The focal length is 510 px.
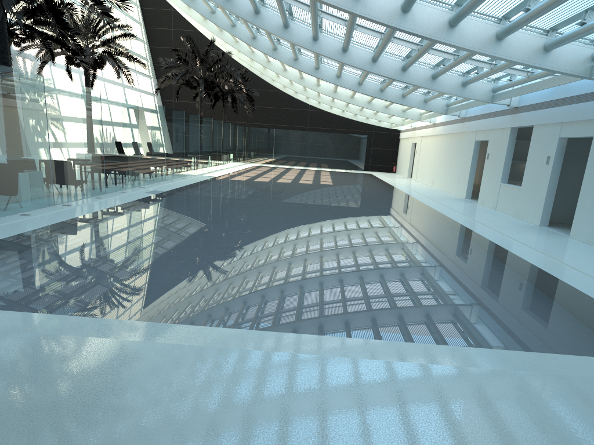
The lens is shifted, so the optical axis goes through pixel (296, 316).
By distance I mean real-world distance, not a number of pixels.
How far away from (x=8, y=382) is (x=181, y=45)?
41.0 meters

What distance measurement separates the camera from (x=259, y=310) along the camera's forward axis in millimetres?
5360

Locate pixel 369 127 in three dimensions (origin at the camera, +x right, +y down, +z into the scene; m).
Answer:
(5.61, -14.68, 39.29)

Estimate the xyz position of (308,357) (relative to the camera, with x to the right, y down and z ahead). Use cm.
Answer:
(10, 34, 417)

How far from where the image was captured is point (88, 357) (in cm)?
387

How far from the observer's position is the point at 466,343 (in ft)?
15.9

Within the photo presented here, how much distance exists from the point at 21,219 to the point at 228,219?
13.5ft

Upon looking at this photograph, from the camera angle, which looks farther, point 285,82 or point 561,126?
point 285,82

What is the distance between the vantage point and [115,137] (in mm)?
14339

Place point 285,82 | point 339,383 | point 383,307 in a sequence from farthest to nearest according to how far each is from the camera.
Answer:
1. point 285,82
2. point 383,307
3. point 339,383

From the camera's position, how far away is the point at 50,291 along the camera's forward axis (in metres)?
5.53

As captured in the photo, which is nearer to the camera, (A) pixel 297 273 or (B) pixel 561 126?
(A) pixel 297 273

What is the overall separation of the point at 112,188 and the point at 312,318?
1129 cm

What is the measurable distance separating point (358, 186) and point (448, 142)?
4881mm

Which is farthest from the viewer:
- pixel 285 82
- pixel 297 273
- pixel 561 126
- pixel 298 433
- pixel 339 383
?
pixel 285 82

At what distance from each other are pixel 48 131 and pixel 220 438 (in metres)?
10.4

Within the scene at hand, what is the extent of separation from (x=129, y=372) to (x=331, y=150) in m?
37.6

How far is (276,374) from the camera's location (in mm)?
3812

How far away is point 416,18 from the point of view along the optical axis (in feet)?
32.1

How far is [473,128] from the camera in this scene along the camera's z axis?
20.2 m

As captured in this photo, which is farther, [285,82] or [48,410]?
[285,82]

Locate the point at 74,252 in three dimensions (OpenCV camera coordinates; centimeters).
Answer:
(-321, -92, 730)

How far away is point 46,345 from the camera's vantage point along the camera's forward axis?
404cm
